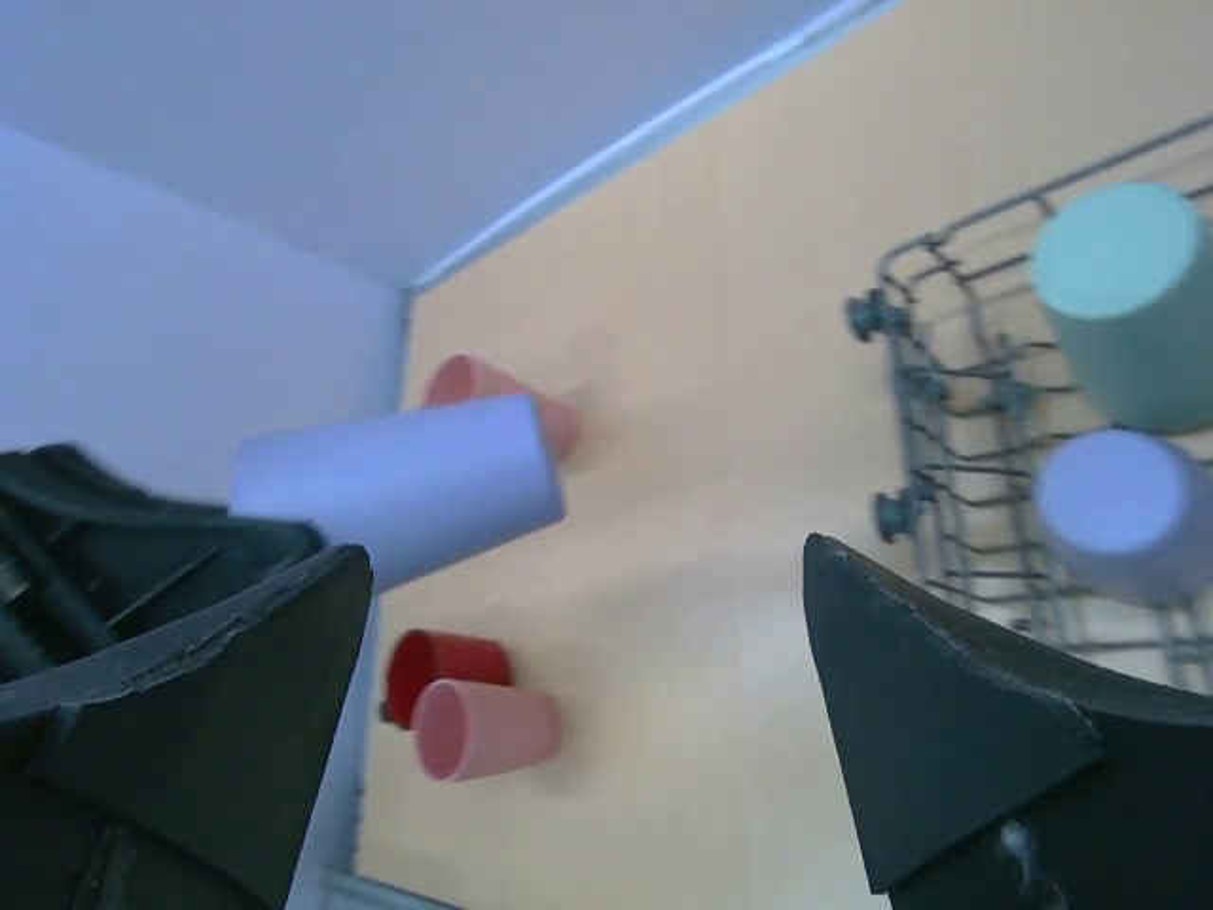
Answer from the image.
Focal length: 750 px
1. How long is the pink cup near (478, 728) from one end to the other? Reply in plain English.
About 11.8 cm, I think.
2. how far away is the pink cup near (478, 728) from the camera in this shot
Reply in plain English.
Roughly 56.7 cm.
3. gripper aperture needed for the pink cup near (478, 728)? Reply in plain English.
Looks like 6.8 cm.
